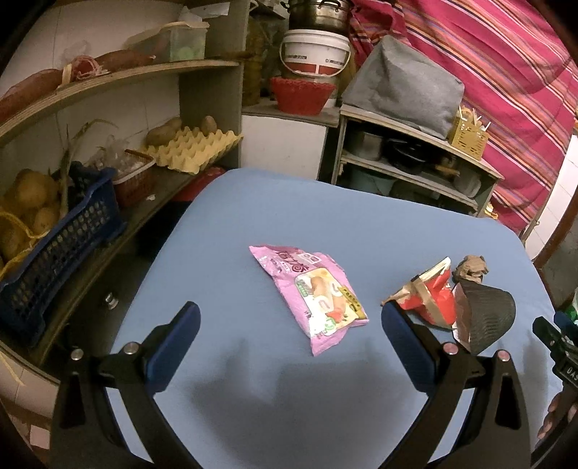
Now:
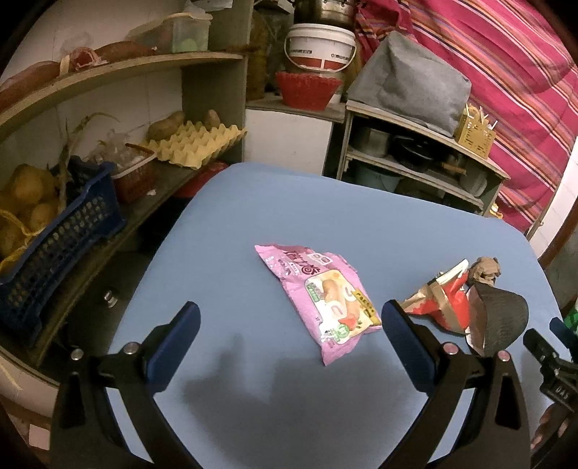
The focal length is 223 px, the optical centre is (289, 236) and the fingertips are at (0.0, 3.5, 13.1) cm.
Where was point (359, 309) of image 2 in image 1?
[346, 303]
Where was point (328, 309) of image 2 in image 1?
[316, 304]
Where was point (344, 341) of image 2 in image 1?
[331, 333]
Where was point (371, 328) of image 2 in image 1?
[357, 321]
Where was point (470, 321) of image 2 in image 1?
[456, 317]
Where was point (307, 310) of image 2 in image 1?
[296, 304]
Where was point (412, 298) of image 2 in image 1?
[397, 294]
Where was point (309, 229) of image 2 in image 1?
[300, 231]
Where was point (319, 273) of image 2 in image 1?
[308, 271]
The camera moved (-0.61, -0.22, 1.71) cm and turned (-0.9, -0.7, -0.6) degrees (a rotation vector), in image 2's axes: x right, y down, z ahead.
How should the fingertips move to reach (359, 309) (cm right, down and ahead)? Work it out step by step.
Match in image 1: (346, 303)
Lens distortion: too large to triangulate
Depth by eye ≈ 16.6 cm
Right of the camera ≈ 5.6 cm
Down from the camera ≈ 5.8 cm
From the fingertips = (right, down, depth) - fingertips = (5.6, 5.8, 16.6) - (0.0, 3.5, 13.1) = (5.6, 2.3, 3.5) cm
Is that point where the fingertips would close? no
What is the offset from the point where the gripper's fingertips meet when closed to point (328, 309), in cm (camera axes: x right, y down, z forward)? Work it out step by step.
Match in image 1: (316, 304)
Lens distortion: too large to triangulate
Depth by eye ≈ 16.4 cm
Right of the camera ≈ 3.0 cm
Down from the camera ≈ 5.6 cm
From the fingertips = (right, down, depth) - fingertips = (3.0, 5.6, 16.4) - (0.0, 3.5, 13.1) = (3.0, 2.1, 3.3) cm
Is that point where the fingertips would close? no
